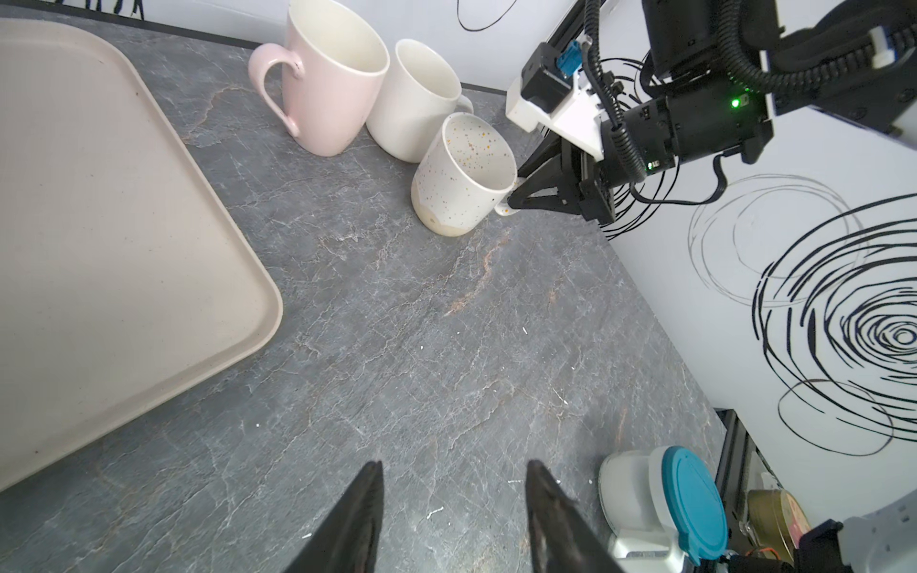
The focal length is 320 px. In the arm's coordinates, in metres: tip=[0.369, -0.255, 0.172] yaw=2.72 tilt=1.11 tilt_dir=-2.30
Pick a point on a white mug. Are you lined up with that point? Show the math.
White mug: pixel (456, 180)
Where the gripper would land if it went straight down: (322, 494)
Error right in the image ≈ 0.058 m
Error up in the image ≈ 0.241 m
Image right, in the arm's axes = (cos(yaw), sin(yaw)) = (cos(2.72), sin(2.72)) = (-0.912, 0.409)
Image up, in the arm's axes = (-sin(yaw), cos(yaw)) = (-0.409, -0.912)
Move = error right × image right + error up × image up = 0.058 × (-0.912, 0.409) + 0.241 × (-0.409, -0.912) = (-0.151, -0.196) m
New position = tip + move = (0.369, -0.255) + (-0.151, -0.196) = (0.218, -0.451) m
Distance to move = √((-0.151)² + (-0.196)²) = 0.247 m
Lined up (within 0.02 m)? 0.247 ≥ 0.02, so no
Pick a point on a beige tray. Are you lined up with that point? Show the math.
Beige tray: pixel (141, 297)
Where the gripper would land if it went straight down: (322, 494)
Error right in the image ≈ -0.132 m
Error up in the image ≈ 0.101 m
Image right, in the arm's axes = (cos(yaw), sin(yaw)) = (cos(2.72), sin(2.72)) = (-0.912, 0.409)
Image up, in the arm's axes = (-sin(yaw), cos(yaw)) = (-0.409, -0.912)
Move = error right × image right + error up × image up = -0.132 × (-0.912, 0.409) + 0.101 × (-0.409, -0.912) = (0.079, -0.146) m
New position = tip + move = (0.369, -0.255) + (0.079, -0.146) = (0.448, -0.401) m
Distance to move = √(0.079² + (-0.146)²) = 0.166 m
Lined up (within 0.02 m)? 0.166 ≥ 0.02, so no
